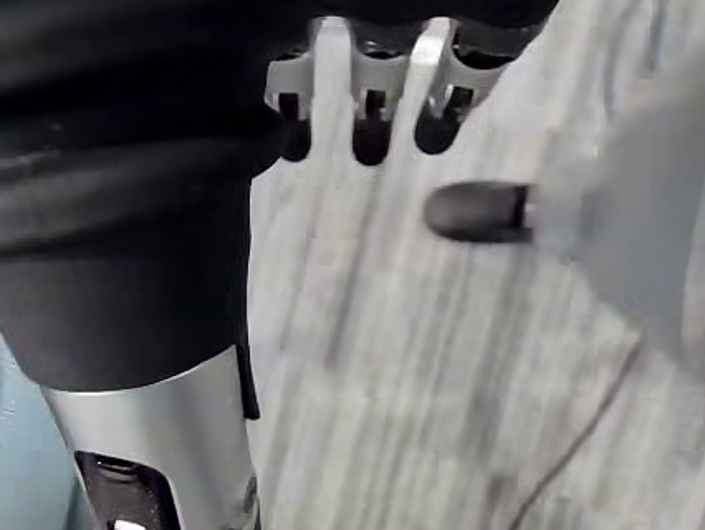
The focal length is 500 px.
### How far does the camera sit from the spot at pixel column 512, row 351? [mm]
I'd say 578 mm.

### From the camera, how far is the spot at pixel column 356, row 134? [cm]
16.9 cm from the camera.

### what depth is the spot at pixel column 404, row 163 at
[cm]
Approximately 62.5 cm.

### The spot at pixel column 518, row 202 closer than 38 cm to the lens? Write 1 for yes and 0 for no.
0

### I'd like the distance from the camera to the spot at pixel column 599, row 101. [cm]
I'd say 57.0 cm.

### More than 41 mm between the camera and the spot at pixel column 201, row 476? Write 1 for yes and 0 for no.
1

